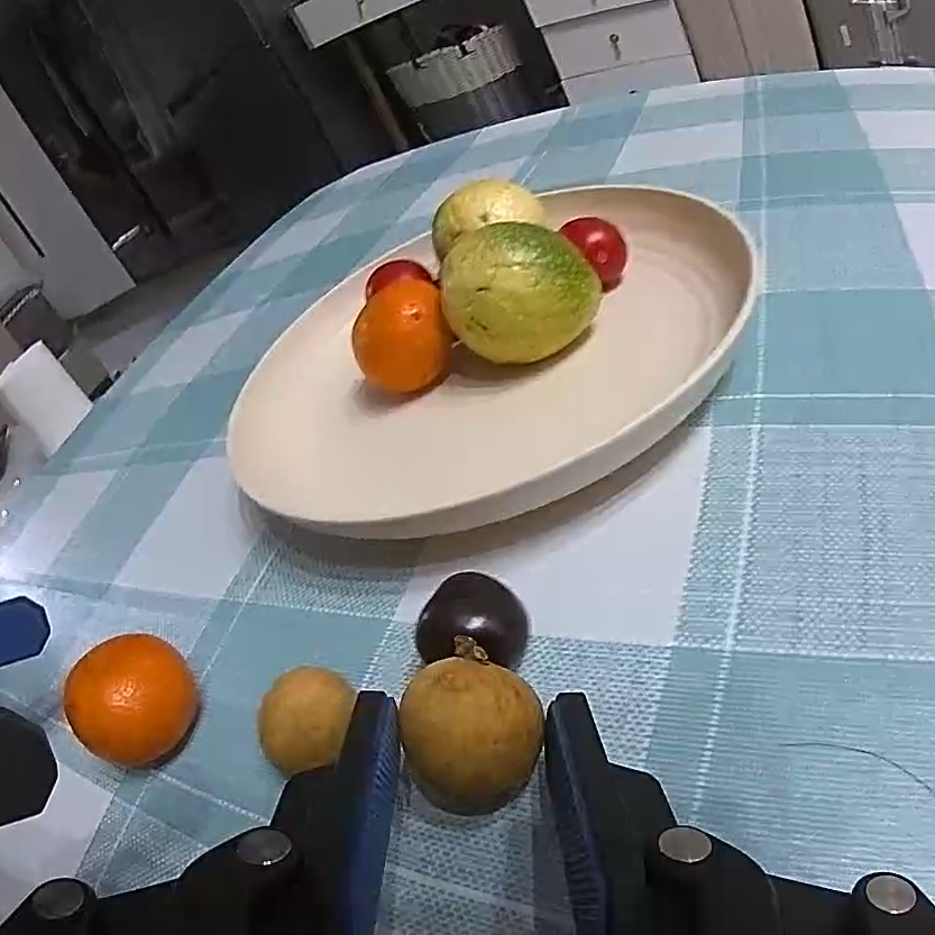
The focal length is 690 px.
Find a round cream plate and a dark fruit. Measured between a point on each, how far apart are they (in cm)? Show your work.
Round cream plate: at (327, 454), depth ≈ 25.5 cm
Dark fruit: at (470, 615), depth ≈ 15.7 cm
Difference across the image ≈ 7.4 cm
Depth difference = 25.5 - 15.7 = 9.8 cm
Straight-line distance = √(difference across the image² + depth difference²) = √(7.4² + 9.8²) = 12.3 cm
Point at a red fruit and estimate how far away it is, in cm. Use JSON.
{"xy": [602, 246], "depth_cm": 24.7}
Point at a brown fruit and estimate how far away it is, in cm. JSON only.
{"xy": [470, 722], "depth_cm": 12.8}
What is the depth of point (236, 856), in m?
0.066
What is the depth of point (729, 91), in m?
0.423
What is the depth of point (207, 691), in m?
0.205
